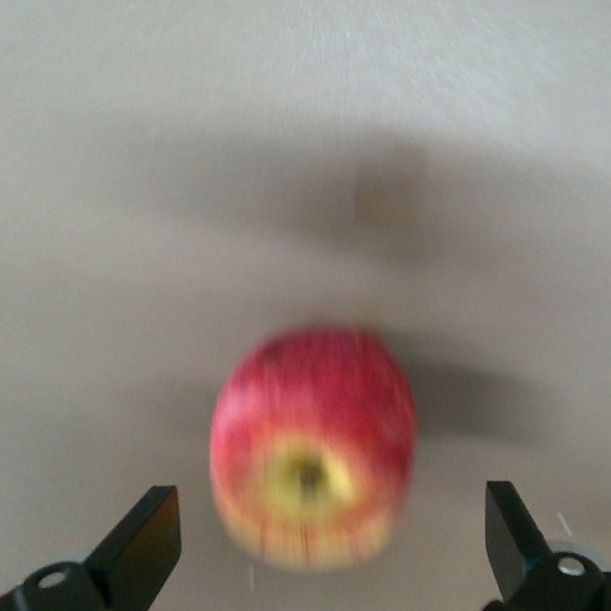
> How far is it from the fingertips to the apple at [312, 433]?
1.0 in from the fingertips.
